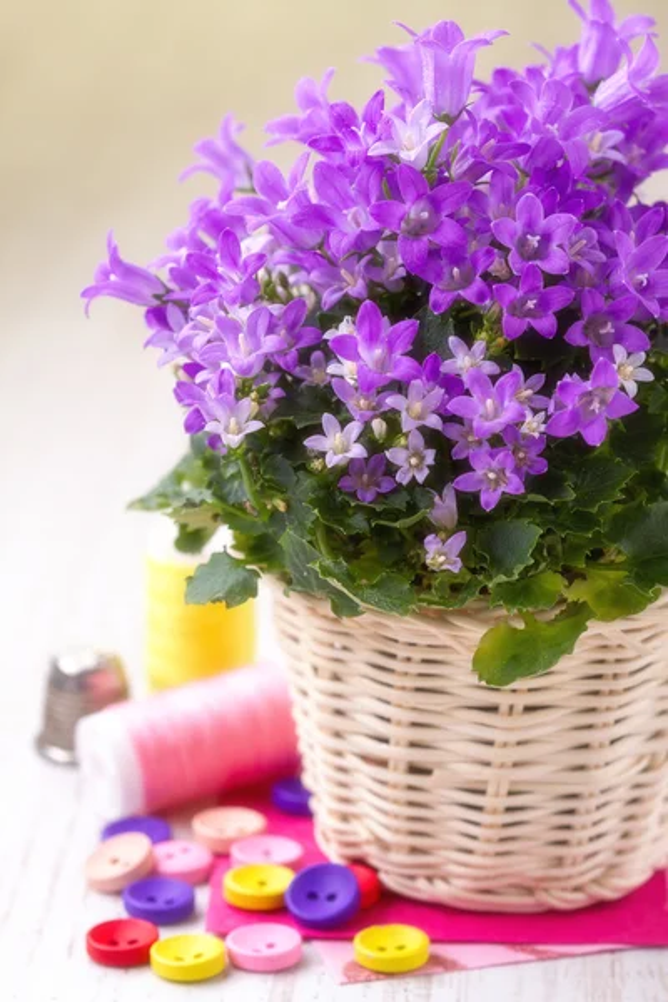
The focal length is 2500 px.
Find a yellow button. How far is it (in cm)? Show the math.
Position in the image: (391, 949)
Opposite edges: (353, 947), (428, 949)
Apparent size = sqrt((428 - 353)^2 + (949 - 947)^2) = 75 px
Physical size: about 1.6 cm
Depth = focal length * physical size / apparent size = 2500 * 1.6 / 75 = 53.3 cm
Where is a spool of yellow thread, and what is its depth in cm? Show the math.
Position in the image: (189, 625)
Opposite edges: (151, 548), (216, 673)
Apparent size = sqrt((216 - 151)^2 + (673 - 548)^2) = 141 px
Physical size: about 3.6 cm
Depth = focal length * physical size / apparent size = 2500 * 3.6 / 141 = 63.8 cm
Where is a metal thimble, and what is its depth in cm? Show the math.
Position in the image: (77, 697)
Opposite edges: (44, 755), (102, 652)
Apparent size = sqrt((102 - 44)^2 + (755 - 652)^2) = 118 px
Physical size: about 3.0 cm
Depth = focal length * physical size / apparent size = 2500 * 3.0 / 118 = 63.6 cm
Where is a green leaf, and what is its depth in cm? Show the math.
Position in the image: (528, 647)
Opposite edges: (475, 670), (590, 617)
Apparent size = sqrt((590 - 475)^2 + (670 - 617)^2) = 127 px
Physical size: about 2.5 cm
Depth = focal length * physical size / apparent size = 2500 * 2.5 / 127 = 49.2 cm
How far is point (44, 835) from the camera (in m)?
0.591
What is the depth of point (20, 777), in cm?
61.9
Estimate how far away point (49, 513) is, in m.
0.786
